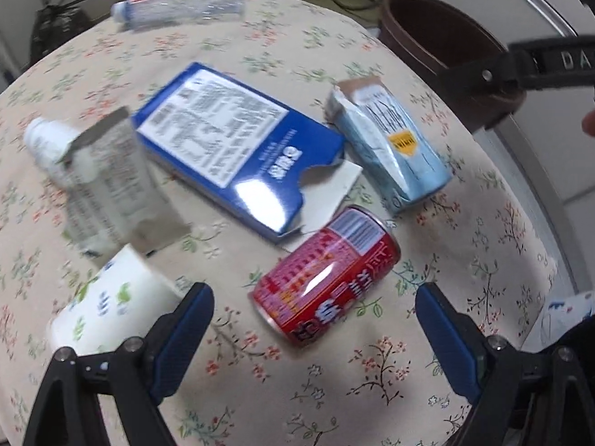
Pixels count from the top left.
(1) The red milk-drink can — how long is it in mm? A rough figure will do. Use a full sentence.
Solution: The length of the red milk-drink can is about 84 millimeters.
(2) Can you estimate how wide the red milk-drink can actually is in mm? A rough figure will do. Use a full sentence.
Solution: Side to side, the width of the red milk-drink can is about 45 millimeters.
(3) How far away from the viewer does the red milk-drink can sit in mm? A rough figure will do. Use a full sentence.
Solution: The red milk-drink can lies at roughly 140 millimeters from the camera.
